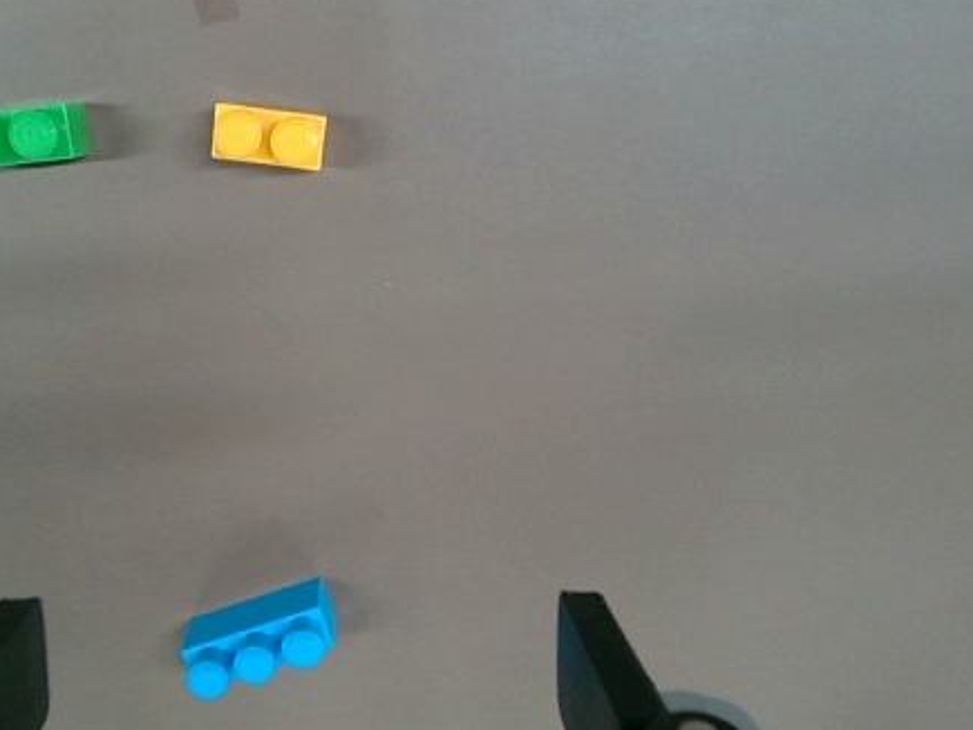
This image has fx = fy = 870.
Query: If the arm picks up the green brick at pixel (27,133) and sets it down on the block at pixel (247,641), is its sideways motion in the image rightward?
Result: Yes.
Query: If only the right half of the picture were blacked out, would the green brick at pixel (27,133) be mostly blacked out too?
Result: No.
Query: Which side should I shove the block at pixel (247,641) from, left or right, so it slides out of the frame across the closer side edge?
Result: Right.
